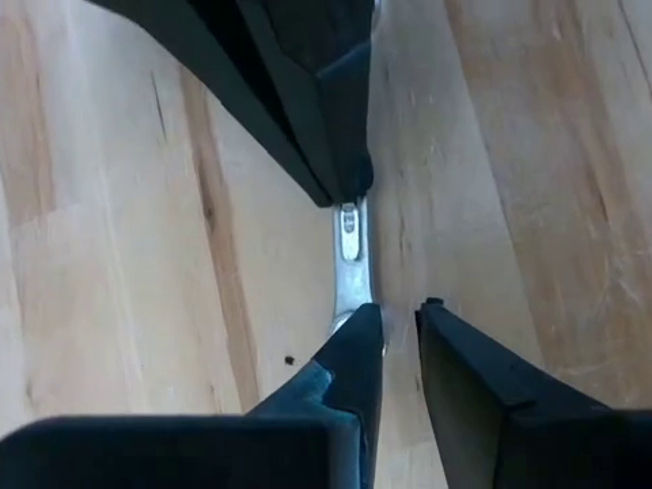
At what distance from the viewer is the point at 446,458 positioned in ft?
0.272

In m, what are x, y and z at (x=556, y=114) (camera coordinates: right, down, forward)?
(0.055, -0.031, 0.102)

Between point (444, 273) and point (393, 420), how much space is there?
1.62 inches

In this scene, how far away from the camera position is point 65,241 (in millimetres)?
165

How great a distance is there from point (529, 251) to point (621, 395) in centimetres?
3.8

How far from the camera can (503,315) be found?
10.5cm

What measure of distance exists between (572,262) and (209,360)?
0.106 metres

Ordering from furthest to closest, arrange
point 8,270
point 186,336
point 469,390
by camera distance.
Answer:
point 8,270 → point 186,336 → point 469,390

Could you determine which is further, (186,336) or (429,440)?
(186,336)

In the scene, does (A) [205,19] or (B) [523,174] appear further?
(B) [523,174]

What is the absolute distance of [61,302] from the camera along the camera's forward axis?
0.542 ft

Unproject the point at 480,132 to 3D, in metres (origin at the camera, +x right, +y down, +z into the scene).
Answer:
(0.039, -0.028, 0.109)

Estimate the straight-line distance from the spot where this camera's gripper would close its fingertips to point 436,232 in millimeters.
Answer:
25

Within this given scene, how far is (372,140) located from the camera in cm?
12.0

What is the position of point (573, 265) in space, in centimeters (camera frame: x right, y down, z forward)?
(5.8, 0.5, 9.9)

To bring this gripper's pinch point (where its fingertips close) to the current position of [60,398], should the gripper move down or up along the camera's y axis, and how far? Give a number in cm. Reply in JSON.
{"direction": "down", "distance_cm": 3.6}

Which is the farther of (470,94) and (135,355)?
(135,355)

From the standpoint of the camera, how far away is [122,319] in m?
0.153

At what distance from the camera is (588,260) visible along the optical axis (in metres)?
0.098

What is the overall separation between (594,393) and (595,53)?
8.0 cm

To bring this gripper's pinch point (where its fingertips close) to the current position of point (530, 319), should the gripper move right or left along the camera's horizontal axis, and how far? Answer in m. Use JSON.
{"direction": "right", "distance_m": 0.030}

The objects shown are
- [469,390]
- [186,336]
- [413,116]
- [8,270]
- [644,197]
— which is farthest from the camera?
[8,270]

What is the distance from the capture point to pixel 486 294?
107 mm

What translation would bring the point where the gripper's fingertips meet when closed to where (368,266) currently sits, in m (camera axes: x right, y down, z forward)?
(-0.008, -0.013, 0.009)

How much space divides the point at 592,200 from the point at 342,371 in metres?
0.073

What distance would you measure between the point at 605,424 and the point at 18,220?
0.200 metres

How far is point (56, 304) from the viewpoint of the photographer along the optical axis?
16.6 centimetres
